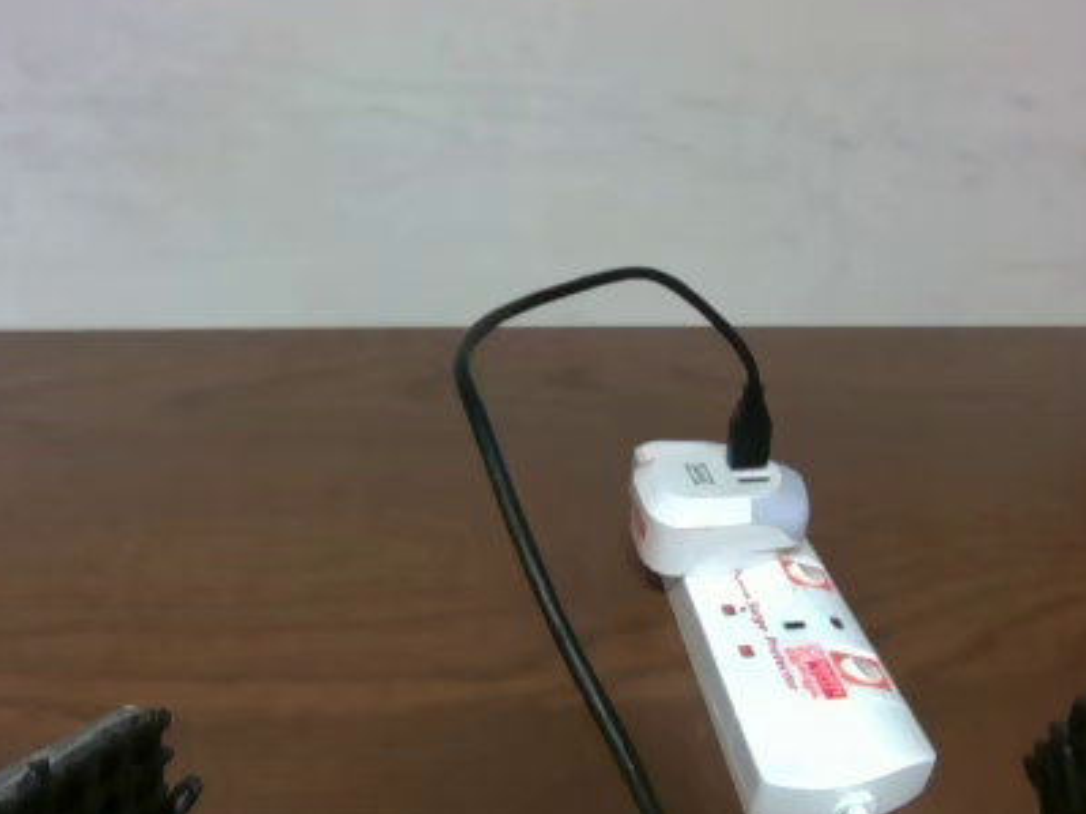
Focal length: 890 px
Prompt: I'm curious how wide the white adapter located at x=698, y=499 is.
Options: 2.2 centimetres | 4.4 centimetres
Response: 4.4 centimetres

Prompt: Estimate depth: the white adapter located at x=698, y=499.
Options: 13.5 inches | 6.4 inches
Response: 13.5 inches

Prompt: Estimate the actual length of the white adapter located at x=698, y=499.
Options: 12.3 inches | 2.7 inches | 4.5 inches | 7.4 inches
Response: 2.7 inches

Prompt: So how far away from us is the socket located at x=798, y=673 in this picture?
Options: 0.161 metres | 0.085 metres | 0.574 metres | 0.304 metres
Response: 0.304 metres

